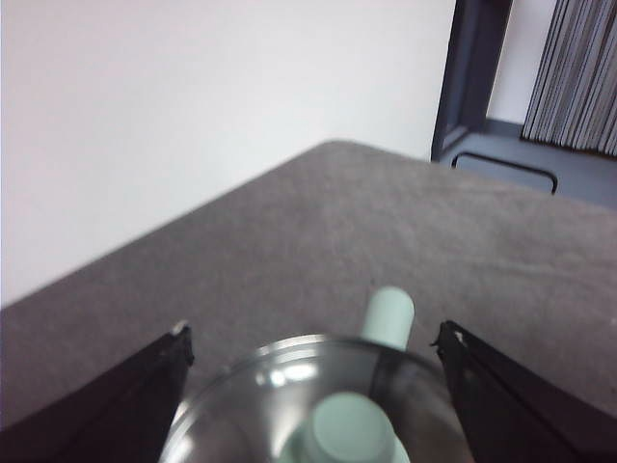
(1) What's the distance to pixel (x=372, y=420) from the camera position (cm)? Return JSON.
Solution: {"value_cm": 15.4}
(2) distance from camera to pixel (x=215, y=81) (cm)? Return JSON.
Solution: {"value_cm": 60.5}
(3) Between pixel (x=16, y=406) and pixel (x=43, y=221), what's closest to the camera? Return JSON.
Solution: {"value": "pixel (x=16, y=406)"}
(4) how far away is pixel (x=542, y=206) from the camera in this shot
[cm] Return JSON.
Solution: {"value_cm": 68.4}
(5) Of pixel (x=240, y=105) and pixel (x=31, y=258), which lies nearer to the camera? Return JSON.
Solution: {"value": "pixel (x=31, y=258)"}
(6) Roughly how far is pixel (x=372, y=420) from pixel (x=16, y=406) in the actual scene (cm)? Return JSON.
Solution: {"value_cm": 35.0}
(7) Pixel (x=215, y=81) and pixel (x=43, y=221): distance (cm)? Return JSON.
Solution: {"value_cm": 28.2}
